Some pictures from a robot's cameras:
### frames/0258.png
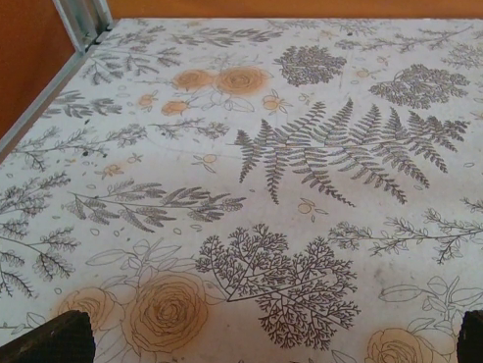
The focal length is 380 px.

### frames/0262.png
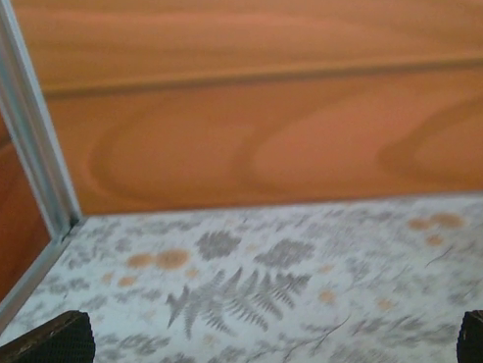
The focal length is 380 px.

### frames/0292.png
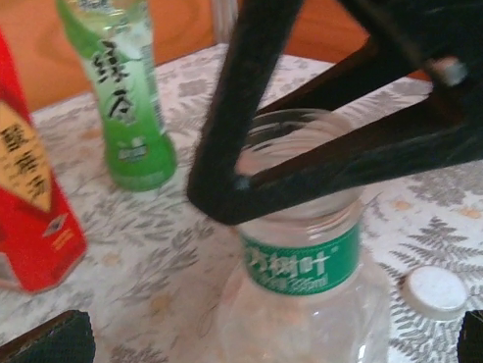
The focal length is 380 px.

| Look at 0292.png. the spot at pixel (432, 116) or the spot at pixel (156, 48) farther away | the spot at pixel (156, 48) |
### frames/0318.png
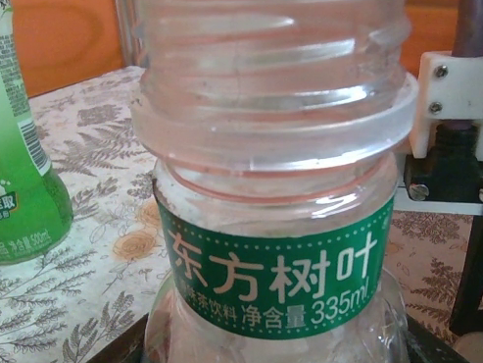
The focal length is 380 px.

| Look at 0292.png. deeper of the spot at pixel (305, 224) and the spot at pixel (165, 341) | the spot at pixel (165, 341) |
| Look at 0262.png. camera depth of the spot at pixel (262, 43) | 51.2 cm |
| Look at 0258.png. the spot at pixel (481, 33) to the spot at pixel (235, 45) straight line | 21.9 cm |
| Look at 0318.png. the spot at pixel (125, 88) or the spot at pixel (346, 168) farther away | the spot at pixel (125, 88) |
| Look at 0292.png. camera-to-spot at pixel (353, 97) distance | 12.6 cm |
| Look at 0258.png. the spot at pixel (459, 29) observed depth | 33.4 cm |
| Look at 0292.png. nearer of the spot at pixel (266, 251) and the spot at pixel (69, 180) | the spot at pixel (266, 251) |
